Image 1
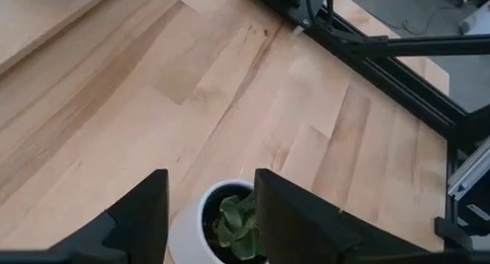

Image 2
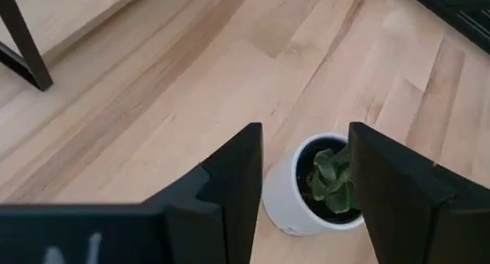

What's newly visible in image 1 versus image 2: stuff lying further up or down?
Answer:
up
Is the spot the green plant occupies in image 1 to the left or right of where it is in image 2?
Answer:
left
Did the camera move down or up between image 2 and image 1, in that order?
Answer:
up
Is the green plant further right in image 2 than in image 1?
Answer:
yes
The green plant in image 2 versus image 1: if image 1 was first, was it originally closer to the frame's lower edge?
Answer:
yes
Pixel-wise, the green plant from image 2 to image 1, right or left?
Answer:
left
